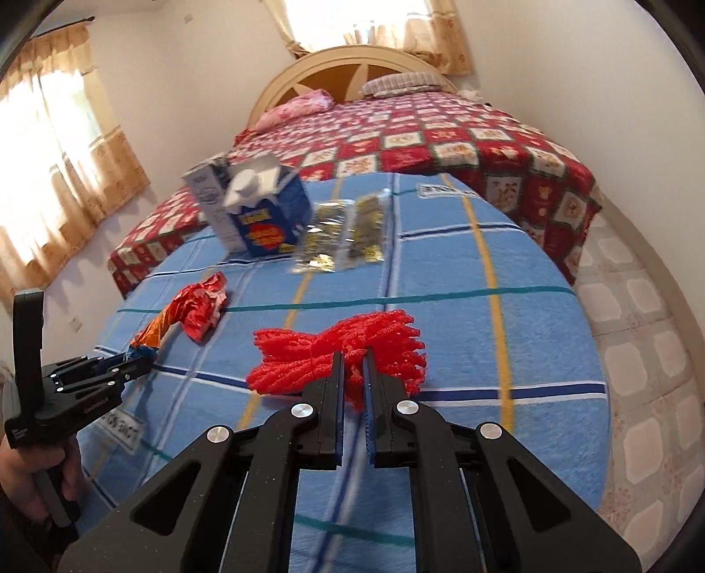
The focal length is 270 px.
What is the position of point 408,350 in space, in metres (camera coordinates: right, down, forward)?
(0.029, 0.030, 0.129)

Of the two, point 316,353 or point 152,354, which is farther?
point 152,354

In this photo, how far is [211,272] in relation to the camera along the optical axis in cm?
32.4

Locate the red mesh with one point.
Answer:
(309, 353)

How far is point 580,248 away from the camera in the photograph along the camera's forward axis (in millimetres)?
464

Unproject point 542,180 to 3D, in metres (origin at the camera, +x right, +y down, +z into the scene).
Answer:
(0.371, -0.208, 0.392)

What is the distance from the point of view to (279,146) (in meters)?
0.996

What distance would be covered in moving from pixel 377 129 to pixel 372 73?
170.6 centimetres

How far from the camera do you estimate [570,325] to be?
0.132 metres

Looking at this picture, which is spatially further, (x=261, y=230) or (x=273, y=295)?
(x=261, y=230)

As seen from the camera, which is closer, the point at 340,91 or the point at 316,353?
the point at 316,353

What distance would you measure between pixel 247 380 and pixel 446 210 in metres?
0.236

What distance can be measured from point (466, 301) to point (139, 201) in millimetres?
2432

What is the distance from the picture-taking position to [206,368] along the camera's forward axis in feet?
0.679

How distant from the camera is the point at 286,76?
1.826m

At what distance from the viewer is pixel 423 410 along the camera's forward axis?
0.234ft

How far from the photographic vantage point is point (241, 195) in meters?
0.266

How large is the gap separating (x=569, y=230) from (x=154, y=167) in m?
2.720
